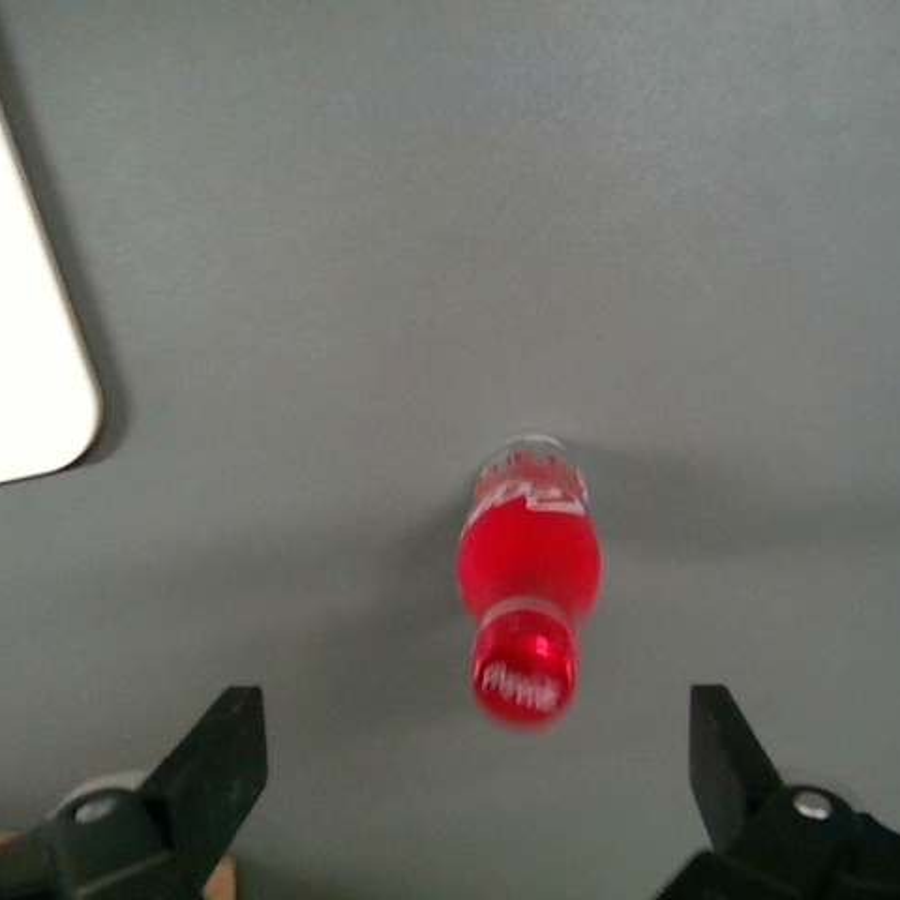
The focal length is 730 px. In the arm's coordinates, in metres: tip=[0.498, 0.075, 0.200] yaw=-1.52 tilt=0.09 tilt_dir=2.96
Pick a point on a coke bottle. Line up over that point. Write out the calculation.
Coke bottle: pixel (529, 563)
Spot straight below the gripper: (476, 654)
Offset right in the image ≈ 0.013 m
Offset up in the image ≈ 0.007 m
Image right, in the arm's axes = (cos(yaw), sin(yaw)) = (cos(-1.52), sin(-1.52)) = (0.051, -0.999)
Image up, in the arm's axes = (-sin(yaw), cos(yaw)) = (0.999, 0.051)
Move = offset right · image right + offset up · image up = 0.013 · (0.051, -0.999) + 0.007 · (0.999, 0.051) = (0.008, -0.013) m
New position = tip + move = (0.498, 0.075) + (0.008, -0.013) = (0.506, 0.062) m
Length of the move = √(0.008² + (-0.013)²) = 0.015 m
Lined up before moving (within 0.02 m)? 0.015 < 0.02, so yes
